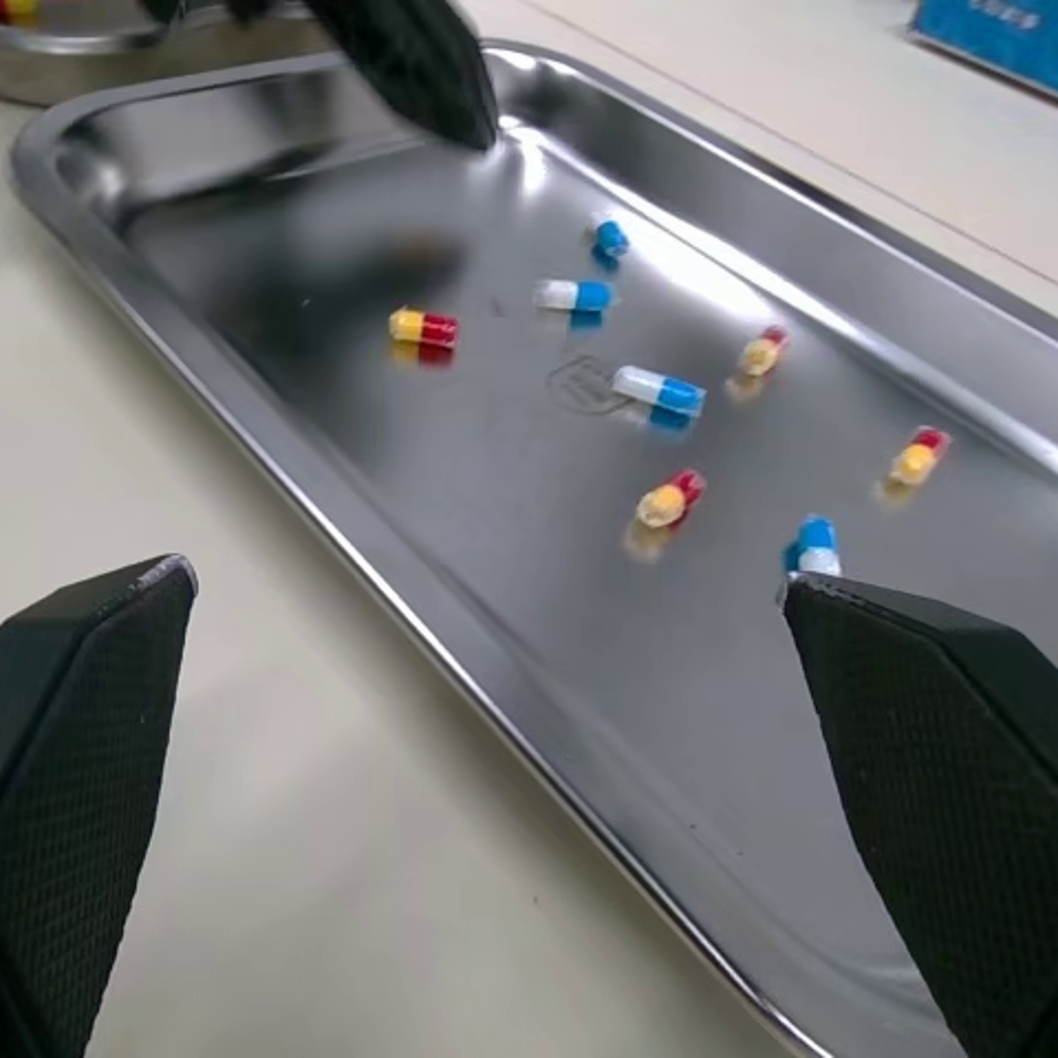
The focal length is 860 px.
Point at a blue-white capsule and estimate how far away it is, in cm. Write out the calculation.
Position in the image: (560, 296)
Endpoints: (534, 296), (613, 296)
Span in pixels = 613 - 534 = 79 px
Real span ~ 2.3 cm
Distance = focal length * real span / span in pixels = 860 * 2.3 / 79 = 25.0 cm
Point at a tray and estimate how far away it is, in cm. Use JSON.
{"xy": [256, 214], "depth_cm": 25.9}
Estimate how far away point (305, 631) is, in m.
0.160
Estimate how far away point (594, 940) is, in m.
0.129
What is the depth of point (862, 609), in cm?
8.6
